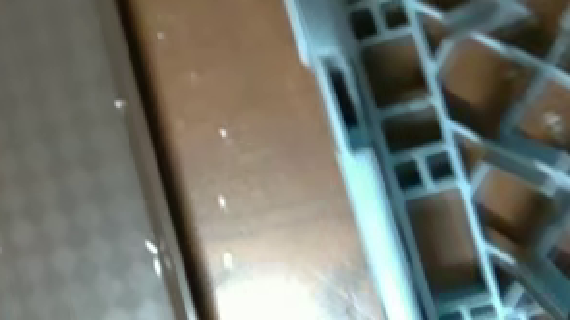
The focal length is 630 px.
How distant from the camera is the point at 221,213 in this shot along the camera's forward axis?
0.292 meters

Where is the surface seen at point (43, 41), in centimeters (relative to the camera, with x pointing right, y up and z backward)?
(-11.6, 5.7, -29.0)

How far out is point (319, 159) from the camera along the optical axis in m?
0.285

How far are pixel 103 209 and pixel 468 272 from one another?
0.168 metres

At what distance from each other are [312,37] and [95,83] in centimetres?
14.4

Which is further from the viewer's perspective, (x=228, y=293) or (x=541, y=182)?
(x=228, y=293)

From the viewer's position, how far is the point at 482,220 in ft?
0.901

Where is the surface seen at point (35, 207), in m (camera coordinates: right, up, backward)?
(-0.121, -0.023, -0.299)

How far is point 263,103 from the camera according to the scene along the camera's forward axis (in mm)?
285

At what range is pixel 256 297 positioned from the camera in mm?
295

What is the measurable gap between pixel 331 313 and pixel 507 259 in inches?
3.15

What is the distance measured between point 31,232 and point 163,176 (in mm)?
72

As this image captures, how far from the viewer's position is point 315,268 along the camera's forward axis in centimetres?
29.1

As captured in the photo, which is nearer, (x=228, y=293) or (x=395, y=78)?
(x=395, y=78)

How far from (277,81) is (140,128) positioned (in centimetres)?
6.8

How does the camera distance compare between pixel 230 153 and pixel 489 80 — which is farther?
pixel 230 153

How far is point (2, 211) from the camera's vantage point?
30.1cm

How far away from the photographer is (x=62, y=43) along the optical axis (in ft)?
0.949

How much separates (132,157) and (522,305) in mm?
182

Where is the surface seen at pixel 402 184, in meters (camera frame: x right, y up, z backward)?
(0.049, -0.010, -0.271)

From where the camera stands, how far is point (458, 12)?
264 mm
